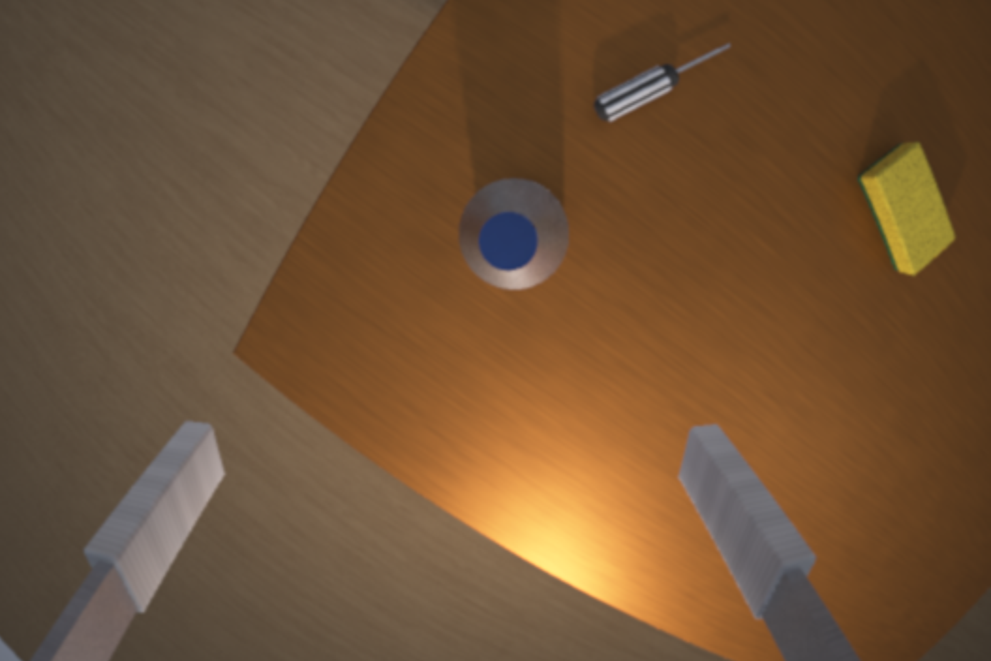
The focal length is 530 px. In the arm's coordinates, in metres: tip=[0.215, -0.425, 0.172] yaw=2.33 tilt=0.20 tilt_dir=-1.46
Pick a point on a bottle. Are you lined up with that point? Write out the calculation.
Bottle: at (513, 233)
Spot straight below the gripper: (514, 283)
Error right in the picture ≈ 0.001 m
Error up in the picture ≈ 0.033 m
Picture right, in the arm's axes = (cos(yaw), sin(yaw)) = (cos(2.33), sin(2.33)) = (-0.688, 0.725)
Picture up, in the arm's axes = (-sin(yaw), cos(yaw)) = (-0.725, -0.688)
Move = error right × picture right + error up × picture up = 0.001 × (-0.688, 0.725) + 0.033 × (-0.725, -0.688) = (-0.025, -0.022) m
New position = tip + move = (0.215, -0.425) + (-0.025, -0.022) = (0.190, -0.447) m
Length of the move = √((-0.025)² + (-0.022)²) = 0.033 m
Lined up (within 0.02 m)? 0.033 ≥ 0.02, so no
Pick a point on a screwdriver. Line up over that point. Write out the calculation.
Screwdriver: at (642, 89)
Spot straight below the gripper: (514, 283)
Error right in the picture ≈ 0.088 m
Error up in the picture ≈ 0.130 m
Picture right, in the arm's axes = (cos(yaw), sin(yaw)) = (cos(2.33), sin(2.33)) = (-0.688, 0.725)
Picture up, in the arm's axes = (-sin(yaw), cos(yaw)) = (-0.725, -0.688)
Move = error right × picture right + error up × picture up = 0.088 × (-0.688, 0.725) + 0.130 × (-0.725, -0.688) = (-0.155, -0.026) m
New position = tip + move = (0.215, -0.425) + (-0.155, -0.026) = (0.060, -0.451) m
Length of the move = √((-0.155)² + (-0.026)²) = 0.157 m
Lined up already (within 0.02 m)? 0.157 ≥ 0.02, so no
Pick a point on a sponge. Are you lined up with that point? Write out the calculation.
Sponge: at (907, 207)
Spot straight below the gripper: (514, 283)
Error right in the picture ≈ 0.322 m
Error up in the picture ≈ 0.054 m
Picture right, in the arm's axes = (cos(yaw), sin(yaw)) = (cos(2.33), sin(2.33)) = (-0.688, 0.725)
Picture up, in the arm's axes = (-sin(yaw), cos(yaw)) = (-0.725, -0.688)
Move = error right × picture right + error up × picture up = 0.322 × (-0.688, 0.725) + 0.054 × (-0.725, -0.688) = (-0.261, 0.196) m
New position = tip + move = (0.215, -0.425) + (-0.261, 0.196) = (-0.046, -0.229) m
Length of the move = √((-0.261)² + 0.196²) = 0.326 m
Lined up (within 0.02 m)? 0.326 ≥ 0.02, so no
